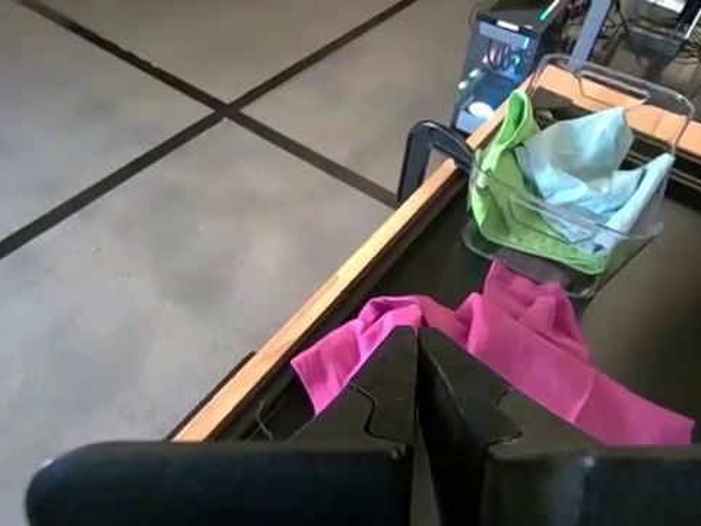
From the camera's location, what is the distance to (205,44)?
244.8 centimetres

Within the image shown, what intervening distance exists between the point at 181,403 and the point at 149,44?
6.384ft

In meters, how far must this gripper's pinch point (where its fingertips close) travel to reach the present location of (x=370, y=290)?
0.334

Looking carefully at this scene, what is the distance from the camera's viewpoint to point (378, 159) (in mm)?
1923

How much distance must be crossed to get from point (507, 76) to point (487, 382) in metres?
1.873

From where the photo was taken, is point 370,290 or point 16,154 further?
point 16,154

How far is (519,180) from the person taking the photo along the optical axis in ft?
1.533

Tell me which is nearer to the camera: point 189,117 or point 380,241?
point 380,241

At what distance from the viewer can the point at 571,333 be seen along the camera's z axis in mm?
411

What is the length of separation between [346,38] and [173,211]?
4.769ft

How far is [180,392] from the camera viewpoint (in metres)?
1.294

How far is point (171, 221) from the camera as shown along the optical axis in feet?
5.512

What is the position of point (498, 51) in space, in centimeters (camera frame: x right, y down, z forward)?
(53.3, -75.7, 166.8)

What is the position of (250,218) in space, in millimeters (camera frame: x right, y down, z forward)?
(-350, -157, 1694)

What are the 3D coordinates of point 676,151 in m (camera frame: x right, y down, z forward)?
(0.417, -0.143, 0.578)

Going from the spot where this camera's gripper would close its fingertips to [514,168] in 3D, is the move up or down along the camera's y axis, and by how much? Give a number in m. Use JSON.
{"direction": "up", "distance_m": 0.115}

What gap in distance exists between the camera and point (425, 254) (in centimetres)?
48.3

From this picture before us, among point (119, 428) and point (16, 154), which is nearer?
point (119, 428)

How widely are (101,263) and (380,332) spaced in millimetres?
1455

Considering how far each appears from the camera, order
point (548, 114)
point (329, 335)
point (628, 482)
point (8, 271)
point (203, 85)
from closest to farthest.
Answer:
point (628, 482) < point (329, 335) < point (548, 114) < point (8, 271) < point (203, 85)

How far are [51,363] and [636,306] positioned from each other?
1441mm

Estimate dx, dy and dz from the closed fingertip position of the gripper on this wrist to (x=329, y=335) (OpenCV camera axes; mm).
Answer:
(-33, 39, 280)

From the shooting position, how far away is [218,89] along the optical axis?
2198mm

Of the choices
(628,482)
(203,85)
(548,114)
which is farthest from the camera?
(203,85)

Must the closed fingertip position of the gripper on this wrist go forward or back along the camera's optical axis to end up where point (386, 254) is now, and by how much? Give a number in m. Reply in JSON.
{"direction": "forward", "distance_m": 0.361}

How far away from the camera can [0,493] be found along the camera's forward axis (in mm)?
1134

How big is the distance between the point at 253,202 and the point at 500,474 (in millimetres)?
1749
